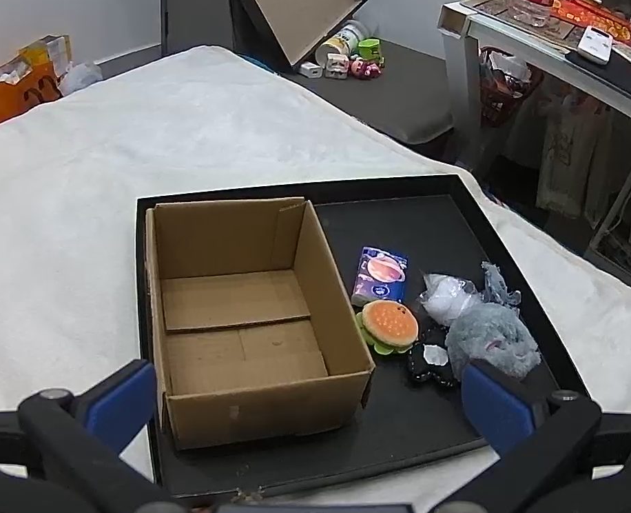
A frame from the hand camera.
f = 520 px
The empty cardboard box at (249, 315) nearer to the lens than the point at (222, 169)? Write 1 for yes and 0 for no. 1
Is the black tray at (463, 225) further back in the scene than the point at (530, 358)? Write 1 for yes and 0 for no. 1
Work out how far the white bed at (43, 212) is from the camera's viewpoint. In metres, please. roughly 0.585 m
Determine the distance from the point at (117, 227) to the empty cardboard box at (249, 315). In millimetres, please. roughly 211 mm
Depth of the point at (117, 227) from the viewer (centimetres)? roughly 57.6 cm
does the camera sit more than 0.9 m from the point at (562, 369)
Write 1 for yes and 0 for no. 0
